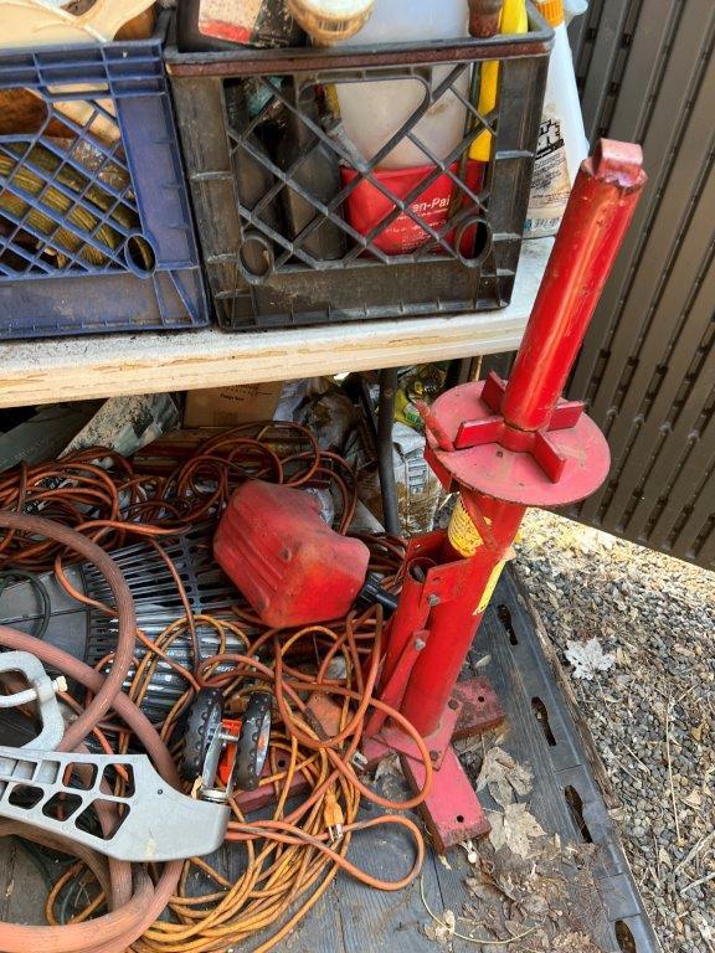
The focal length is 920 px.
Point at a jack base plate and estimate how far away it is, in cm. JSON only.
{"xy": [448, 773], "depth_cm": 112.2}
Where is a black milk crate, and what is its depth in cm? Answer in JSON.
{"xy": [337, 197], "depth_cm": 82.6}
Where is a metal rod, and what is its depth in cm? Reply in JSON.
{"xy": [574, 281], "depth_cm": 70.7}
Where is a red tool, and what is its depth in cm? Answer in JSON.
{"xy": [483, 523], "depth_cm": 85.9}
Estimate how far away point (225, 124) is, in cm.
79.2
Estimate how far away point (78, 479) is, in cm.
118.5
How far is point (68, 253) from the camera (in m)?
0.847
